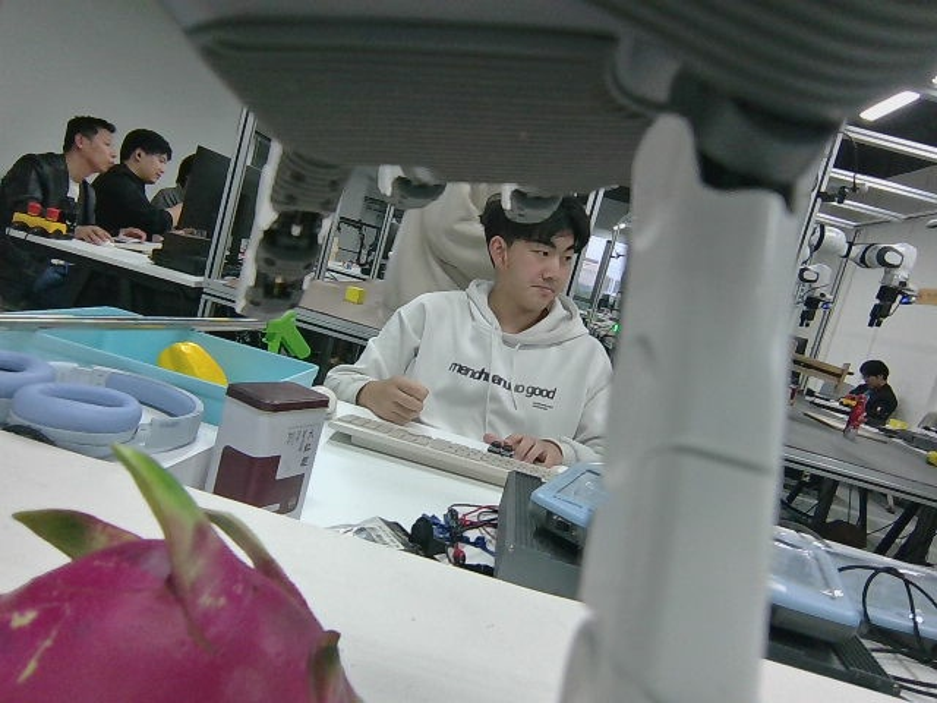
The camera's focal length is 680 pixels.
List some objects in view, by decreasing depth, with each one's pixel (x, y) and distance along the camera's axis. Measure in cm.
- white keyboard: [384, 437], 97.4 cm
- light blue plastic bin: [131, 350], 87.6 cm
- yellow plastic object: [189, 358], 87.5 cm
- dark gray box: [530, 557], 59.6 cm
- blue headphones: [84, 410], 52.9 cm

